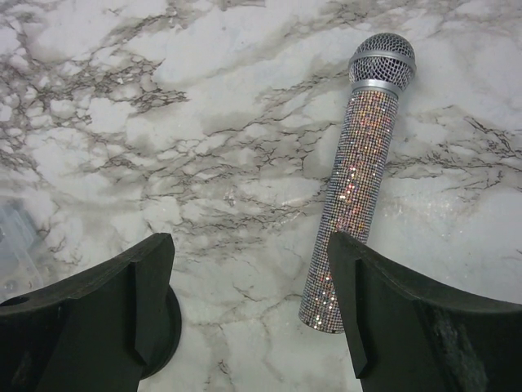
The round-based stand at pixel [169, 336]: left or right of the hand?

left

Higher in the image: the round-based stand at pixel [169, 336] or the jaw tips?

the jaw tips

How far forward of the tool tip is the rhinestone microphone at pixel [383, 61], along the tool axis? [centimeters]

15.0 cm

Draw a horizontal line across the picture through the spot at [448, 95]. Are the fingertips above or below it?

below

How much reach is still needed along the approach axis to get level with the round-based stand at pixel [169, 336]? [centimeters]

1.2 cm

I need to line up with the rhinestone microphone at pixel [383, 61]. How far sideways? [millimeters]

right by 98 mm

